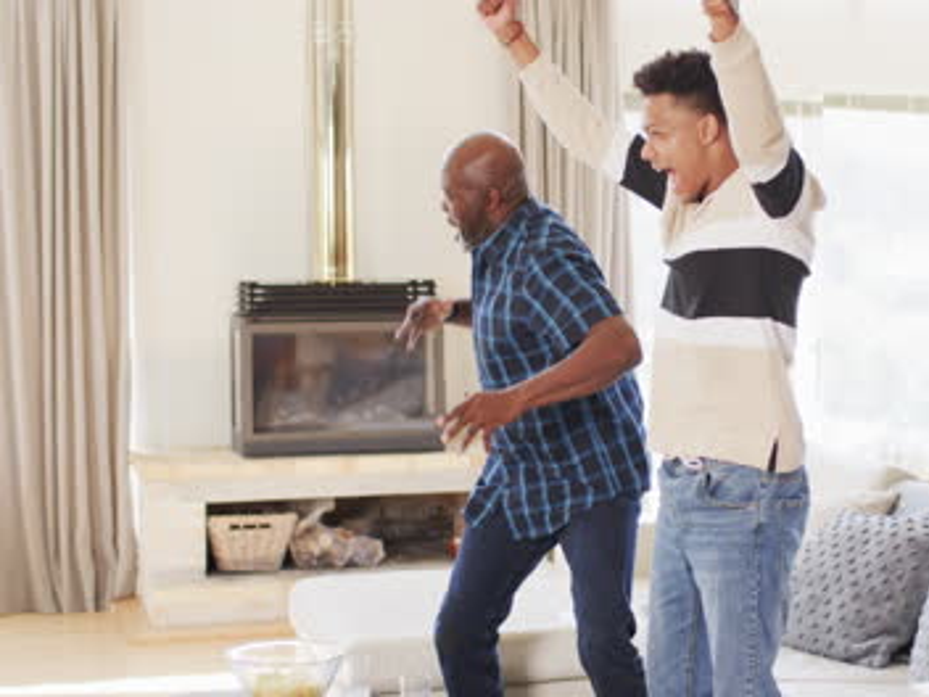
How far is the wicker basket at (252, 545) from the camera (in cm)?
515.2
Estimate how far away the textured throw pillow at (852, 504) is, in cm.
337.1
